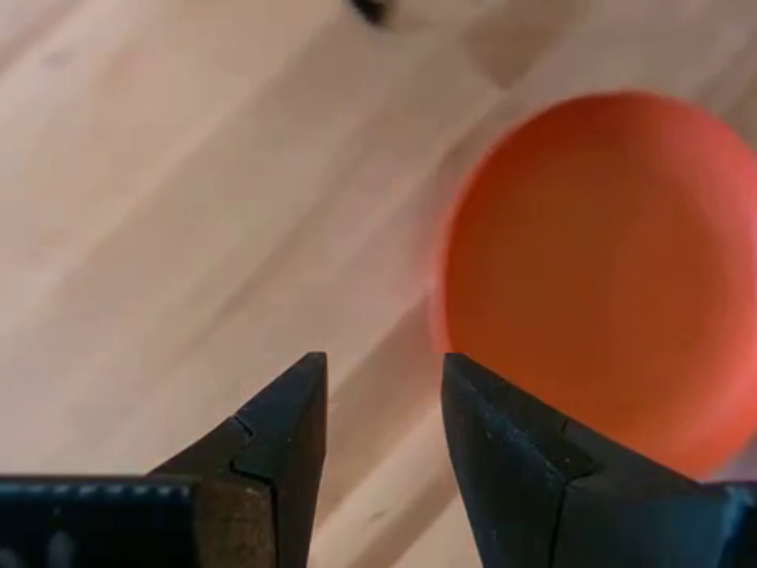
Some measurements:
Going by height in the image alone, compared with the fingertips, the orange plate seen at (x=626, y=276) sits higher.
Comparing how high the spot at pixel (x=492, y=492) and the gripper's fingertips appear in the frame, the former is lower.
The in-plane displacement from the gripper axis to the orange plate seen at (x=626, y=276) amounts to 144 mm right and 34 mm down.
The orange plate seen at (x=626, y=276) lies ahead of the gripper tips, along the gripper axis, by 168 mm.
